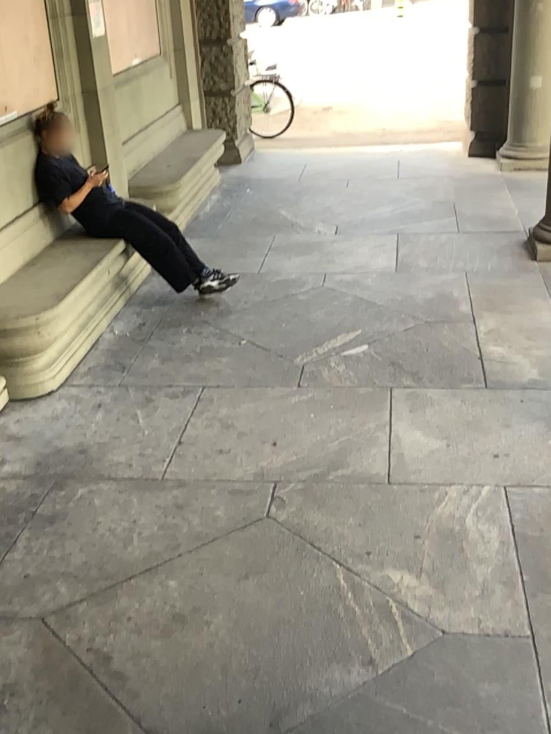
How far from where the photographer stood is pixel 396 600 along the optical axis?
3391mm

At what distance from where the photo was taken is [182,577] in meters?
3.57

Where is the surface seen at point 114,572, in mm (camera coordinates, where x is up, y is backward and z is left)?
(-772, -3622, 601)

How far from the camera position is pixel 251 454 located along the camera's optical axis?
4.44 m

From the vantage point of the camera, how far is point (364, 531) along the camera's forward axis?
3.81 meters

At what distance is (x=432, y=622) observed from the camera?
326cm

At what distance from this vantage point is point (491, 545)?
12.1 feet

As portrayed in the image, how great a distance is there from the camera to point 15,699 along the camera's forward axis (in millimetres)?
3012

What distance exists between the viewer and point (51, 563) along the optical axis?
3701 millimetres

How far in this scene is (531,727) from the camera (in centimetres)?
280
